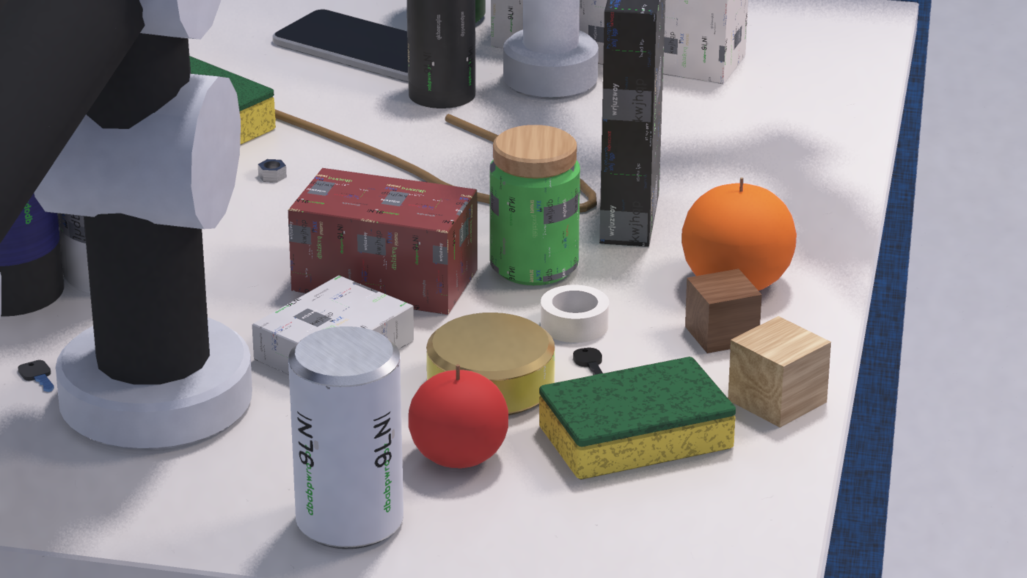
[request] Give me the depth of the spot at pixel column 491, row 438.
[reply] 1.64 meters.
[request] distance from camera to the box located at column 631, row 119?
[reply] 1.88 meters.
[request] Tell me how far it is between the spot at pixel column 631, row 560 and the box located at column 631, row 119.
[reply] 0.41 meters.
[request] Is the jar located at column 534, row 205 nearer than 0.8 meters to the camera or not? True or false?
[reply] False.
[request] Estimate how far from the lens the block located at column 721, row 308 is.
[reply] 1.78 meters.
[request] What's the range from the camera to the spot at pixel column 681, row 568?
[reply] 1.57 meters.
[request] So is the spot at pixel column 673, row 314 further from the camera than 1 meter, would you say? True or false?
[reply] True.
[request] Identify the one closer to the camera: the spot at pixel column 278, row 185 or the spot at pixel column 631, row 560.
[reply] The spot at pixel column 631, row 560.
